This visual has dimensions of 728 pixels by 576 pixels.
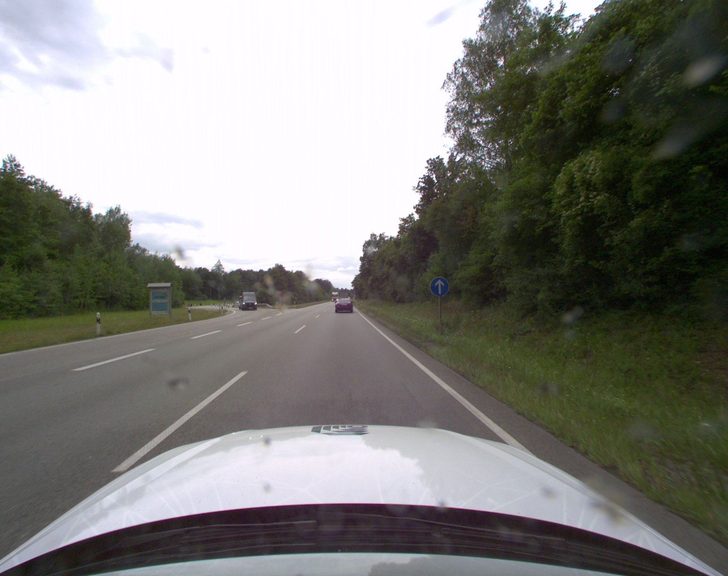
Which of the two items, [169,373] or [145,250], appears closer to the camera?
[169,373]

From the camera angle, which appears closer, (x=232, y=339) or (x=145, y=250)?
(x=232, y=339)

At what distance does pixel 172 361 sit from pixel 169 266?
71.2 meters

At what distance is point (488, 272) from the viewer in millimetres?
17002

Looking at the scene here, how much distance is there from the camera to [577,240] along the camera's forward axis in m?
9.64

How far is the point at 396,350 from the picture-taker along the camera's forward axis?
31.2ft

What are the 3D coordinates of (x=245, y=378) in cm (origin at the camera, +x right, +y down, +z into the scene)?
(-225, 167, 624)

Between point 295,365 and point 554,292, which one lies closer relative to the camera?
point 295,365

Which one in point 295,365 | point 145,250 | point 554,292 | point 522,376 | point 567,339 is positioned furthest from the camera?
point 145,250

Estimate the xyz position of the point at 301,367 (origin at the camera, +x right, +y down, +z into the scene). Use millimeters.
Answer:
(-1372, 1673, 7170)

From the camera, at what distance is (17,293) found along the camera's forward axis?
2763 cm

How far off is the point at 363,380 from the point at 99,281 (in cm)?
5039

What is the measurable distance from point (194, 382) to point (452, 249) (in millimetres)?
20398

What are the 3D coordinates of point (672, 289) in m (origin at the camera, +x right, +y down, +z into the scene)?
(6.65, 0.05, 8.12)

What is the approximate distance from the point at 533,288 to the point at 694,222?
4.97 metres

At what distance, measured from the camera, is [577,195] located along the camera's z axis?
945 cm

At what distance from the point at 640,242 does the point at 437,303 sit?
59.0ft

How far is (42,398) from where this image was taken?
16.0 feet

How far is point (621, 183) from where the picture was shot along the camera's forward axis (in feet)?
27.4

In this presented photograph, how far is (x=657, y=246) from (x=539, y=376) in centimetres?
449

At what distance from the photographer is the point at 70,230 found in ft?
143

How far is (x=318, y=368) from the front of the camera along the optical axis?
707 cm

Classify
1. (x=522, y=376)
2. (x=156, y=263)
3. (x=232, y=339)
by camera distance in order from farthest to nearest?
(x=156, y=263) > (x=232, y=339) > (x=522, y=376)
